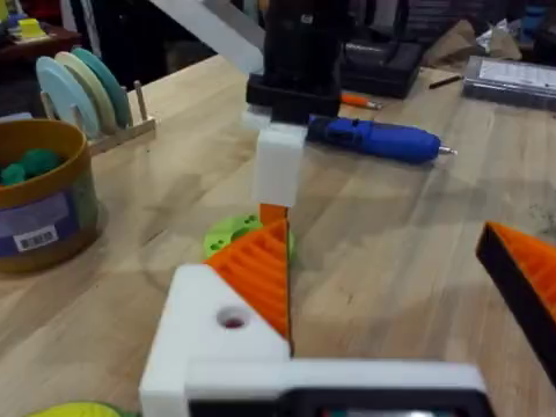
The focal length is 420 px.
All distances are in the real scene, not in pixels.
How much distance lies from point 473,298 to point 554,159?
344 millimetres

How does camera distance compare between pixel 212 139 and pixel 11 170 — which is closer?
pixel 11 170

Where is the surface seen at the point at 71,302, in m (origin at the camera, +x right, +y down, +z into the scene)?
(-0.182, 0.083, 0.375)

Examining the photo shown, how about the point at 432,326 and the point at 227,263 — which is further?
the point at 432,326

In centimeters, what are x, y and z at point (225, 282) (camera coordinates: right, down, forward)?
(-1.9, 2.6, 14.9)

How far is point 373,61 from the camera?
2.513ft

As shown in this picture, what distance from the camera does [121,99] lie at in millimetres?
595

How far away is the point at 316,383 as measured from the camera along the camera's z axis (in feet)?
0.336

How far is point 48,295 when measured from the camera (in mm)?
381

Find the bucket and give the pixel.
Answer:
(14,190)

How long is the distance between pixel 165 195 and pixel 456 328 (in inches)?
13.79

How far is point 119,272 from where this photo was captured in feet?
1.326

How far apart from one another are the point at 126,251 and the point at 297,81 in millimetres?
251

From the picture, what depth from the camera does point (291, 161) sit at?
317 mm

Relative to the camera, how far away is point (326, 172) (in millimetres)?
559

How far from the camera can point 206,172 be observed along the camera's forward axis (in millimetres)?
558

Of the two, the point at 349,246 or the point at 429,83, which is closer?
the point at 349,246

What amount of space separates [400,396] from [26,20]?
5.866 feet
